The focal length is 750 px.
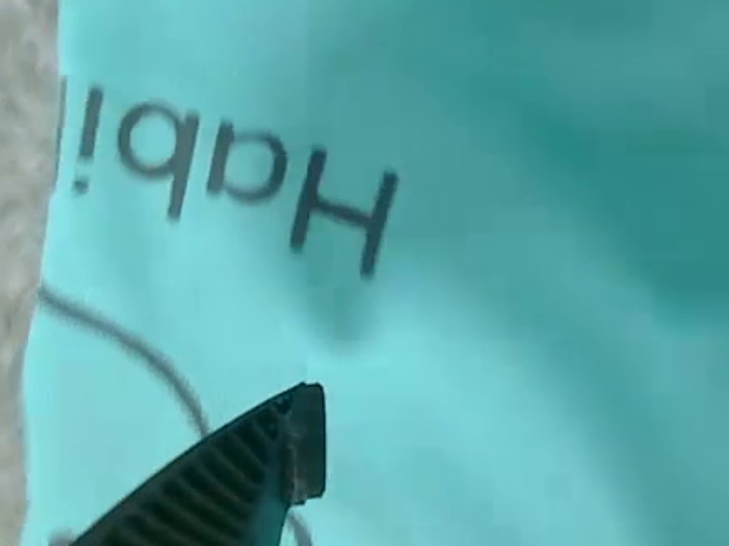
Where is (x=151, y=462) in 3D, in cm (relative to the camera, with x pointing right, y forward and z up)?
(-4.4, 15.7, -4.0)

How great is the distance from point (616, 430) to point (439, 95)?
67 millimetres

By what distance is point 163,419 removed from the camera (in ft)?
0.496

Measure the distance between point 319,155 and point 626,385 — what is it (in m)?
0.068

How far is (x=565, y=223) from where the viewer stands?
12.7 centimetres

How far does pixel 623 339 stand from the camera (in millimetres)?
130

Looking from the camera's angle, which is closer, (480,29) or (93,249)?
(480,29)

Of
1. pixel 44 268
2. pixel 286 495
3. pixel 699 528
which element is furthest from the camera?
pixel 44 268

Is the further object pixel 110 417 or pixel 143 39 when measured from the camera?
pixel 110 417

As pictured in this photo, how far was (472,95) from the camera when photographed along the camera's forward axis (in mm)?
125

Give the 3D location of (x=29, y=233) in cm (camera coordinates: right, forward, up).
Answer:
(-6.9, 15.6, 0.8)

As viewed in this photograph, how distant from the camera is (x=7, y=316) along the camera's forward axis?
16.1cm

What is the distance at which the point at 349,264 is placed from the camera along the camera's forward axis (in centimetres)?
13.5

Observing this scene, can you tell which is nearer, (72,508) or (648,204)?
(648,204)

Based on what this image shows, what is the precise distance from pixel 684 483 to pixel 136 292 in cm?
10.8

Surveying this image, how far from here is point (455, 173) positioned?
0.128 metres

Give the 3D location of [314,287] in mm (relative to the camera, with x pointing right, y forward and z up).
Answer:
(-9, 137, -3)

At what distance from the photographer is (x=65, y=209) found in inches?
5.99

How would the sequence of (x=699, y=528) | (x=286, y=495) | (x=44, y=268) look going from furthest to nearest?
(x=44, y=268) → (x=699, y=528) → (x=286, y=495)

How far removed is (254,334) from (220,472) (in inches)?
1.57

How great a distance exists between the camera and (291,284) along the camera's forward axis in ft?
0.454

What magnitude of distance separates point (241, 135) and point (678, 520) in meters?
0.105

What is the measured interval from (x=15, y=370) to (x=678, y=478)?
0.137m
